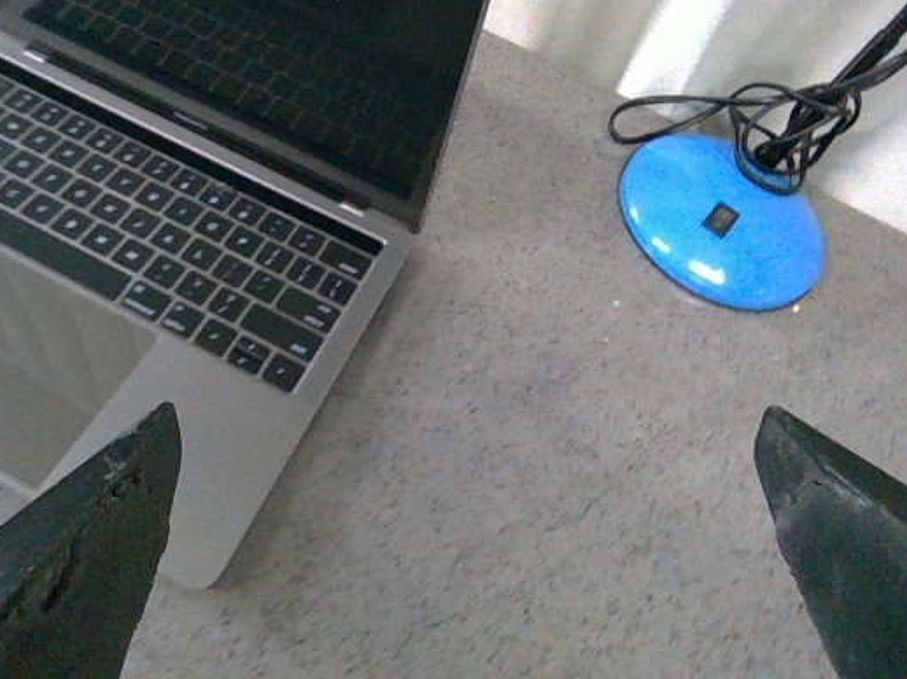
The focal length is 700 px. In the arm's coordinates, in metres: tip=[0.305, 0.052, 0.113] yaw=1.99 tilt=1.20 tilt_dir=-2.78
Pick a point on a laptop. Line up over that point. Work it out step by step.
Laptop: pixel (149, 193)
Where the gripper would land: (317, 671)
Error right in the picture ≈ -0.112 m
Error up in the picture ≈ 0.221 m
Picture right, in the arm's axes = (cos(yaw), sin(yaw)) = (cos(1.99), sin(1.99)) = (-0.407, 0.913)
Picture up, in the arm's axes = (-sin(yaw), cos(yaw)) = (-0.913, -0.407)
Move = error right × picture right + error up × picture up = -0.112 × (-0.407, 0.913) + 0.221 × (-0.913, -0.407) = (-0.156, -0.192) m
Goal = tip + move = (0.305, 0.052) + (-0.156, -0.192) = (0.149, -0.140) m
Length of the move = √((-0.156)² + (-0.192)²) = 0.247 m
Lined up already (within 0.02 m)? 0.247 ≥ 0.02, so no
